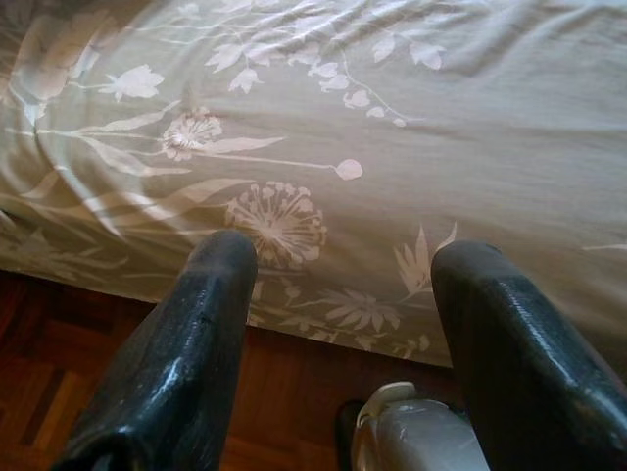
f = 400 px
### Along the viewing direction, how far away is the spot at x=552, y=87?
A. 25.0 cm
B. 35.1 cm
B.

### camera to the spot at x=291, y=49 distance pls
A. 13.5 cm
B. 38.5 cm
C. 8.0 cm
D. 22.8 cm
B.

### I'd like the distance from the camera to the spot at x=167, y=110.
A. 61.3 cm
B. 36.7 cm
B.

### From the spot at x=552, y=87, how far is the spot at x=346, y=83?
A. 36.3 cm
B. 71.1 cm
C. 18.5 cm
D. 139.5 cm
C.

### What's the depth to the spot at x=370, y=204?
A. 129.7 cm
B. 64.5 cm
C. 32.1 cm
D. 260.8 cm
C.

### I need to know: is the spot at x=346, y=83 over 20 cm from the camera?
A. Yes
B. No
A.

